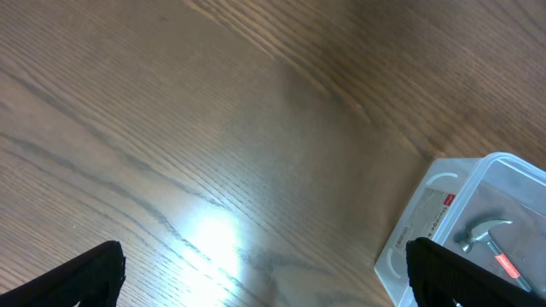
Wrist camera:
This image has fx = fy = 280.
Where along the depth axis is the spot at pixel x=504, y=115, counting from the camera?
about 34.1 cm

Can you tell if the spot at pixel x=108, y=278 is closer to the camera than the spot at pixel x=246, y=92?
yes

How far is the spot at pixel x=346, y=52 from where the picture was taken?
about 33.6 cm

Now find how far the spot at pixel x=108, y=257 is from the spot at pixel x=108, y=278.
about 0.6 cm

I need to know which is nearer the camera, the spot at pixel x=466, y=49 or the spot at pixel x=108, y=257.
the spot at pixel x=108, y=257

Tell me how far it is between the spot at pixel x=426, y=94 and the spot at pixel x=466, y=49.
about 7.3 cm

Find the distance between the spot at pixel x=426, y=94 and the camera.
about 33.9 cm

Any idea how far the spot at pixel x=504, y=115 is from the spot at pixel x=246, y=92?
about 32.2 cm

